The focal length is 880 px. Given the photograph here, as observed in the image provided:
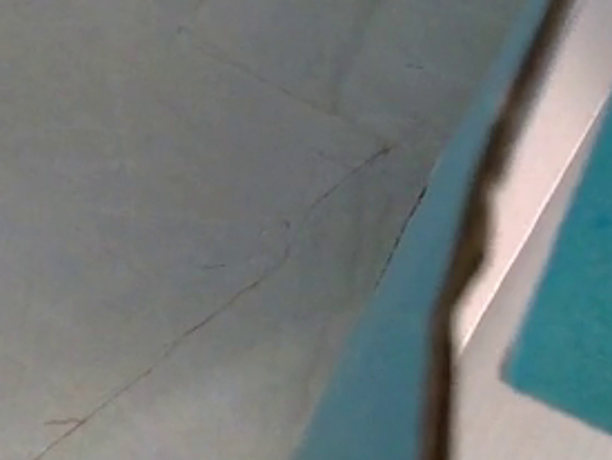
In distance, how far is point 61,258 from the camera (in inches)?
7.59

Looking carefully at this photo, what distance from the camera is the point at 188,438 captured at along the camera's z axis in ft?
0.659

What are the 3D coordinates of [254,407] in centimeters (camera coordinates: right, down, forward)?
(-1.2, 4.1, 20.6)

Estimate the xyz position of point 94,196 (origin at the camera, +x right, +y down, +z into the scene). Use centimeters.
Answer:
(-4.8, -0.8, 19.5)

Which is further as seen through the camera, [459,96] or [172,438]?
[459,96]

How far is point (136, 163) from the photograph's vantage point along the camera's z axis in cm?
19.8

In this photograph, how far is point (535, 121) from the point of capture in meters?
0.233

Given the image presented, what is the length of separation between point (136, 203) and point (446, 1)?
9.6 centimetres

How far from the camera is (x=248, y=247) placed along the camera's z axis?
0.206 meters

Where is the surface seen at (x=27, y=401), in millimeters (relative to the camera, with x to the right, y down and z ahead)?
(-60, 37, 190)

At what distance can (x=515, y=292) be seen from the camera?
22.9 centimetres

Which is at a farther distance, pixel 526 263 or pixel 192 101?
pixel 526 263

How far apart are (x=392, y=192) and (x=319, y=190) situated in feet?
0.063

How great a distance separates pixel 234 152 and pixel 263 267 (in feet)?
0.092

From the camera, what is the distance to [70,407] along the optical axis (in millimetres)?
193

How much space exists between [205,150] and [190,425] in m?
0.063

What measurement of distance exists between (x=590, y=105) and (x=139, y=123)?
0.122 m

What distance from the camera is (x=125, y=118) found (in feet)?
0.649

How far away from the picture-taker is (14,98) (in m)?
0.190
